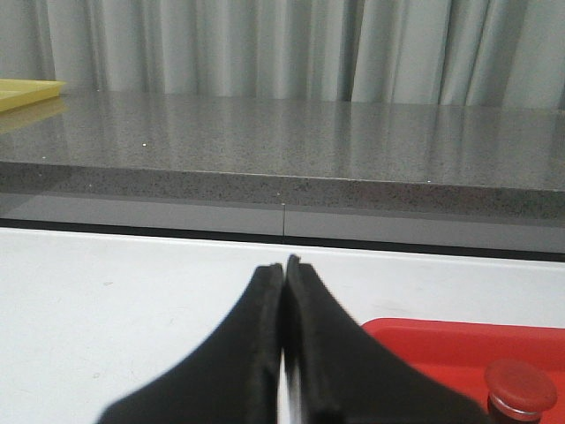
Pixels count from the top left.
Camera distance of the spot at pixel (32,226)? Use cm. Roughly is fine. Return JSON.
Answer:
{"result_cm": 61}
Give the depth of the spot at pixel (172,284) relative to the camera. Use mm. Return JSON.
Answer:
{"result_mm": 481}
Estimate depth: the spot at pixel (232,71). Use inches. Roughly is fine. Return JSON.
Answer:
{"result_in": 44}
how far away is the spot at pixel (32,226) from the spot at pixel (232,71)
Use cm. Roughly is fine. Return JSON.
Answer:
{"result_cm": 66}
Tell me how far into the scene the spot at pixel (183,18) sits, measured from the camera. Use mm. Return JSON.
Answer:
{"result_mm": 1095}
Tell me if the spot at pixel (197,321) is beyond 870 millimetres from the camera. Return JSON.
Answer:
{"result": false}
